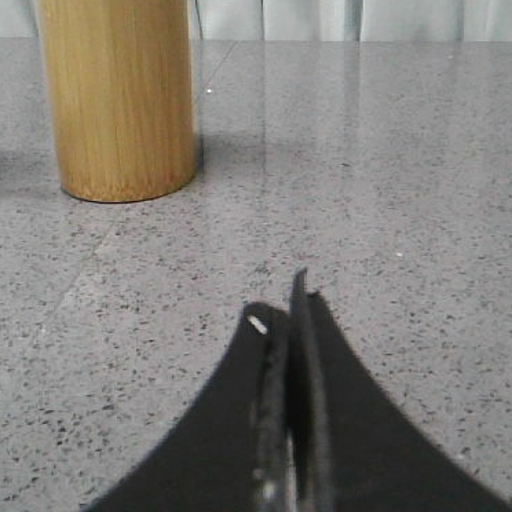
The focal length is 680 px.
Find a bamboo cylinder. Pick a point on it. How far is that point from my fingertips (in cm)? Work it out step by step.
Where the fingertips would meet: at (291, 351), depth ≈ 11.7 cm
Bamboo cylinder: at (114, 30), depth ≈ 34.4 cm
Ahead = object depth - fingertip depth = 34.4 - 11.7 = 22.7 cm
Right of the fingertips ≈ -8.3 cm
Down from the fingertips ≈ -10.0 cm
Distance = √(ahead² + right² + down²) = √(22.7² + (-8.3)² + (-10.0)²) = 26.2 cm
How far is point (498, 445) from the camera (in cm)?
21.6
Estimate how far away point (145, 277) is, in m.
0.311
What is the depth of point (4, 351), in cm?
26.3
